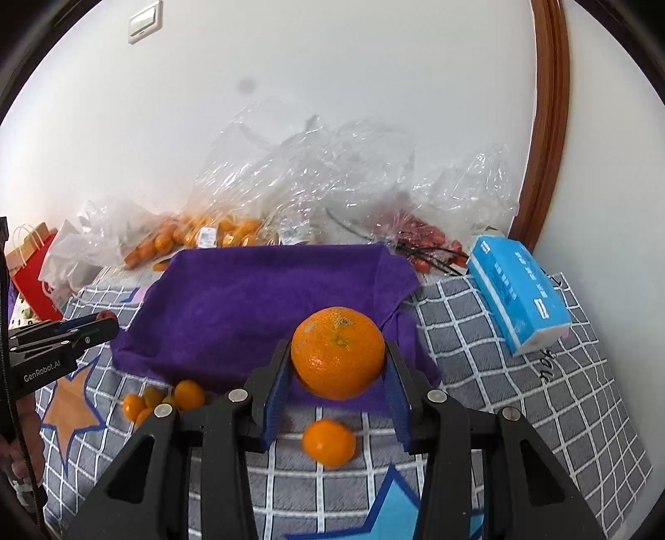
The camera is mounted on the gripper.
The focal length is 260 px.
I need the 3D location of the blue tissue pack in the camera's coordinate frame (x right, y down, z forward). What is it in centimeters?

(20.5, 3.5, 21.1)

